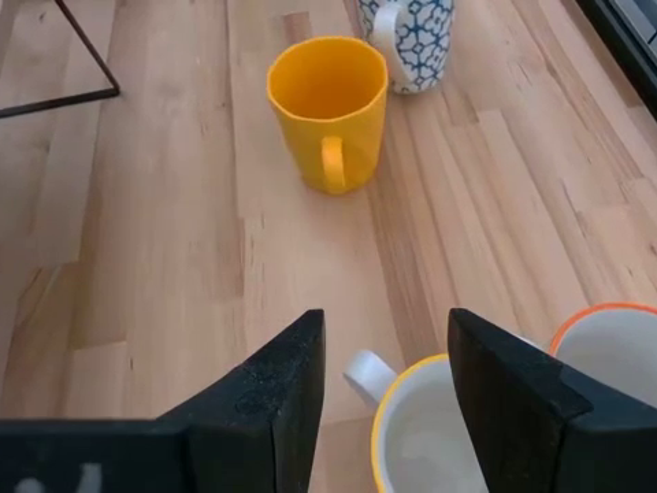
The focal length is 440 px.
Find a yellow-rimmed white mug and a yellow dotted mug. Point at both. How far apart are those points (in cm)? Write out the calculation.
Yellow-rimmed white mug: pixel (424, 460), depth ≈ 25.7 cm
Yellow dotted mug: pixel (327, 74), depth ≈ 35.6 cm
Gap in the image plane ≈ 27.1 cm
Depth gap = 35.6 - 25.7 = 9.9 cm
Straight-line distance = sqrt(gap in the image plane^2 + depth gap^2) = sqrt(27.1^2 + 9.9^2) = 28.9 cm
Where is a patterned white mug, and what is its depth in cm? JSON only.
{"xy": [405, 25], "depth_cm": 35.0}
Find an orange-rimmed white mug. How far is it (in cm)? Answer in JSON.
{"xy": [622, 341], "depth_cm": 22.6}
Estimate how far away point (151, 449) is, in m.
0.034
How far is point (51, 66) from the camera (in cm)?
49.8
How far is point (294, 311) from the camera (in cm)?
34.3
